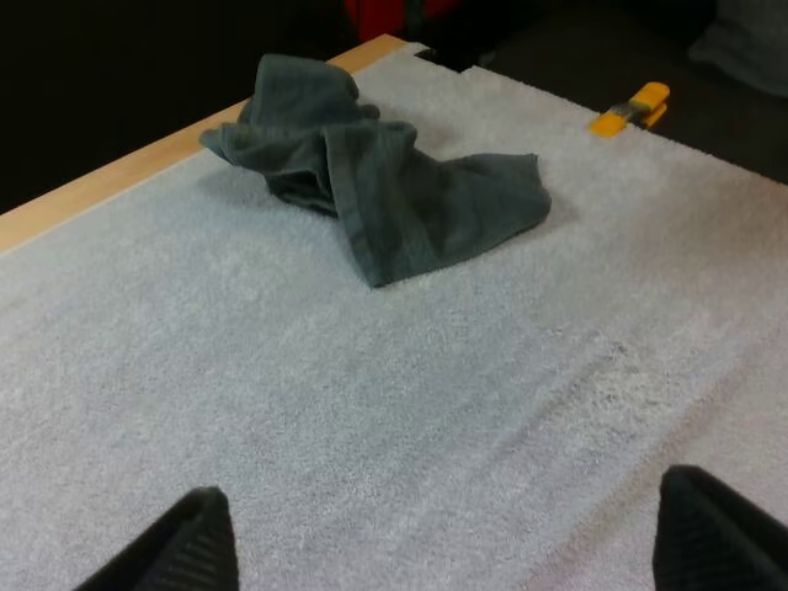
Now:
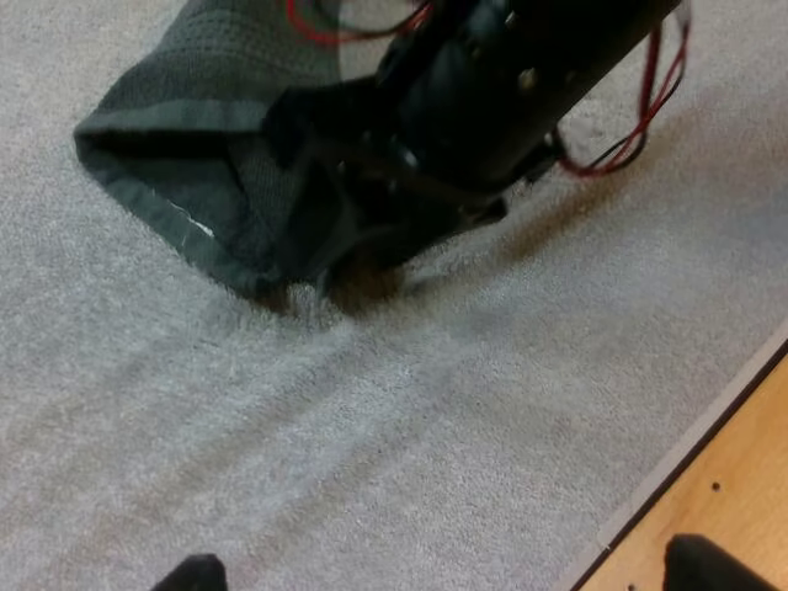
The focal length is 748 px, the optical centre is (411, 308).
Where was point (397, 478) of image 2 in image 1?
out of view
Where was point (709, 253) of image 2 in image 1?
out of view
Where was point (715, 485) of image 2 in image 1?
out of view
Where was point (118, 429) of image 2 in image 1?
out of view
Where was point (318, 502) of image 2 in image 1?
out of view
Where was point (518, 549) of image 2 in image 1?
out of view
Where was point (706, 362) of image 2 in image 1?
out of view
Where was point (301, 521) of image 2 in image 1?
out of view
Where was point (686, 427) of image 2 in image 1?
out of view
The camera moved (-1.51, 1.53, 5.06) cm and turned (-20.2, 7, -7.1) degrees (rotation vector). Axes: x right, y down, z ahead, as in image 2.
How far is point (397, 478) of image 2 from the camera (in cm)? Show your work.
Same point in image 1: out of view, so can't triangulate
Depth ≈ 36.0 cm
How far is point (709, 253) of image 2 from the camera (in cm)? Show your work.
Same point in image 1: out of view, so can't triangulate
Depth ≈ 44.4 cm
